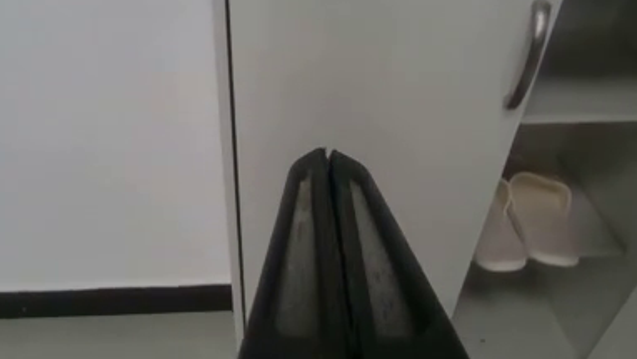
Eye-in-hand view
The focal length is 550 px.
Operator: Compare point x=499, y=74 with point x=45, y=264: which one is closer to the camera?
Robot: Point x=499, y=74
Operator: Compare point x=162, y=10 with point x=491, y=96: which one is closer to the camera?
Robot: Point x=491, y=96
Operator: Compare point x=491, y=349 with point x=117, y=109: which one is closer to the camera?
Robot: Point x=117, y=109
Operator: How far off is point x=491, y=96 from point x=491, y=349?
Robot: 0.580 meters
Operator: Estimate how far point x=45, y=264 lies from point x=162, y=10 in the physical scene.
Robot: 0.549 meters
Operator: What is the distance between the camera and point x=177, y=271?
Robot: 1.031 meters
